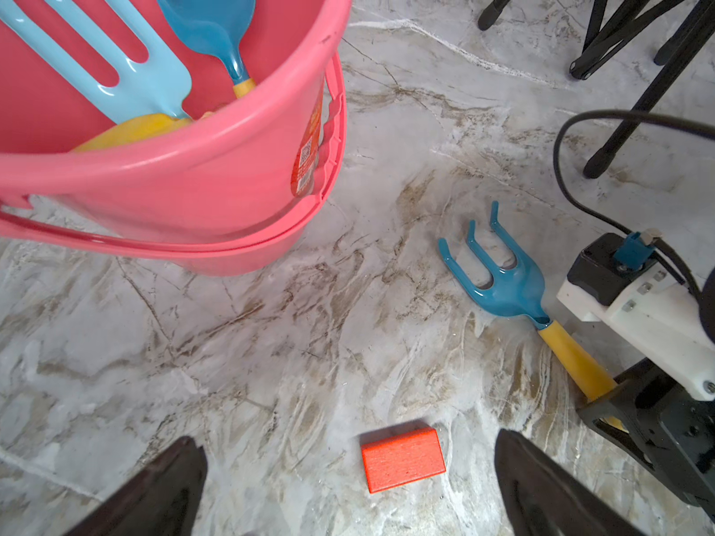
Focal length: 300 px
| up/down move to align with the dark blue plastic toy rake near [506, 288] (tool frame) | down by 0.043m |
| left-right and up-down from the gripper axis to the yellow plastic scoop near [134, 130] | left by 0.116m / up by 0.082m |
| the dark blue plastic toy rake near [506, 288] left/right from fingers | right by 0.142m |
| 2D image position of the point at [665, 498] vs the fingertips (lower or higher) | lower |
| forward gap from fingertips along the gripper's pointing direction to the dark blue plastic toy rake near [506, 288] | 0.178m |
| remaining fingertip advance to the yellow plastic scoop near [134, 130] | 0.116m |
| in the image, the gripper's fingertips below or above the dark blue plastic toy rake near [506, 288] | below |
